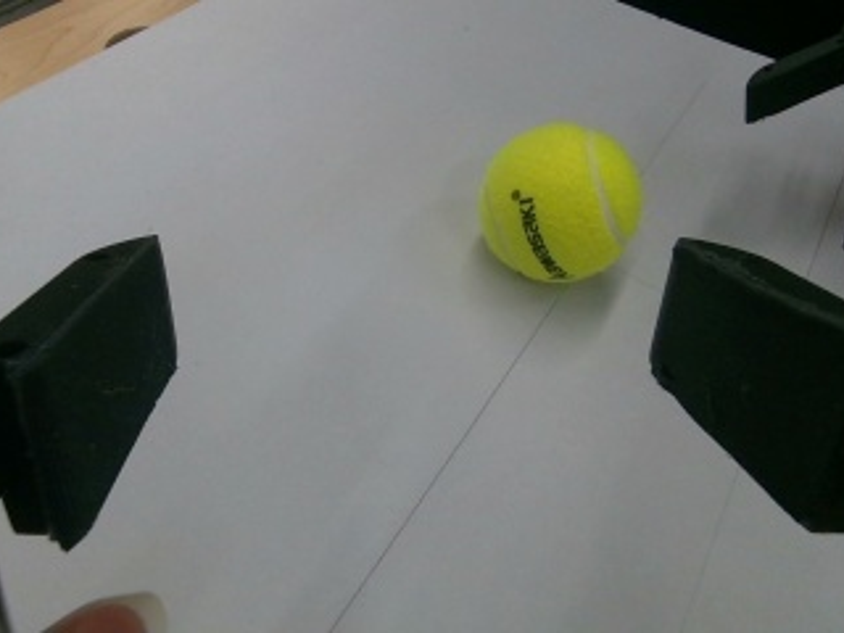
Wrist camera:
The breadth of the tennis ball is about 2.5 inches.
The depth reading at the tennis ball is 8.5 inches.
